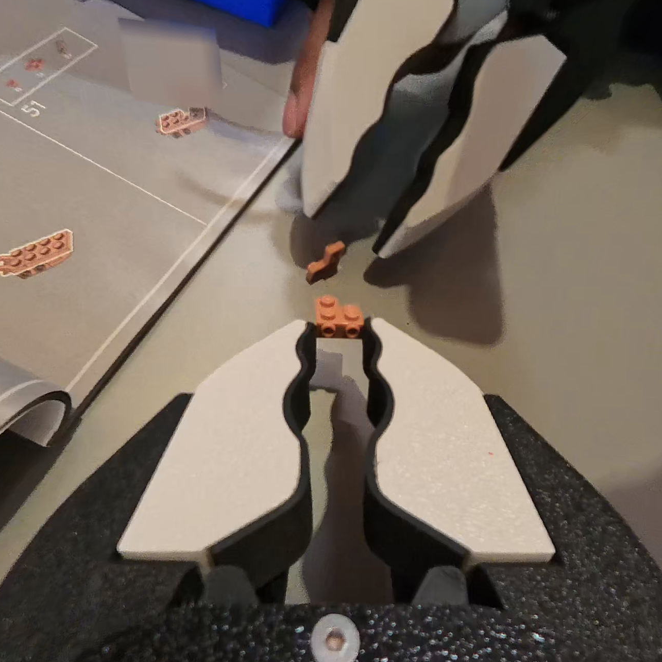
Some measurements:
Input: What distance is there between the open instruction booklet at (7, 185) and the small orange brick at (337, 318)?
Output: 143 millimetres
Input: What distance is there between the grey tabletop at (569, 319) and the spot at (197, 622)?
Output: 216 millimetres
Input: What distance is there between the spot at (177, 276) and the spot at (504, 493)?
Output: 144 millimetres
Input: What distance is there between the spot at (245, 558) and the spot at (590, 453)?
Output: 174 millimetres
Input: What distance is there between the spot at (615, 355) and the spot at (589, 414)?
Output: 41 millimetres
